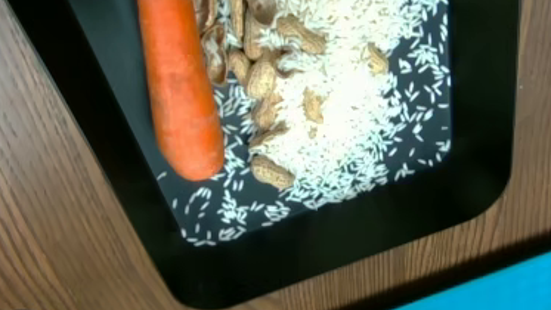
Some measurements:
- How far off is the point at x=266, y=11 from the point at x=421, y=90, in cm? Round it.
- 10 cm or so.
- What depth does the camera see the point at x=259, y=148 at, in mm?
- Roughly 246 mm.
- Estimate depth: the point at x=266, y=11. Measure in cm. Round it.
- 20 cm or so.
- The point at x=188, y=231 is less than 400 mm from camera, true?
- Yes.
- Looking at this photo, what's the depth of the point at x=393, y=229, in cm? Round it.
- About 27 cm.
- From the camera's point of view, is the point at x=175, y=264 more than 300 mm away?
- No.
